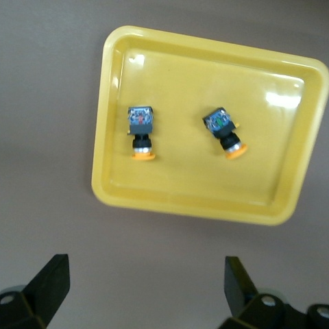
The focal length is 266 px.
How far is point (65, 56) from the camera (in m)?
0.391
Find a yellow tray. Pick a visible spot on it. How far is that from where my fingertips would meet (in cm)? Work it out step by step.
Where the fingertips would meet: at (149, 262), depth: about 16.4 cm
Yellow tray: at (186, 206), depth: about 43.9 cm
Forward = object depth - fingertip depth = 43.9 - 16.4 = 27.5 cm
Right of the fingertips: about 4.2 cm
Down from the fingertips: about 0.8 cm
Straight-line distance = sqrt(forward^2 + right^2 + down^2) = sqrt(27.5^2 + 4.2^2 + 0.8^2) = 27.8 cm
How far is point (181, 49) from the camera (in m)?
0.382
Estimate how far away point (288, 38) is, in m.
0.397
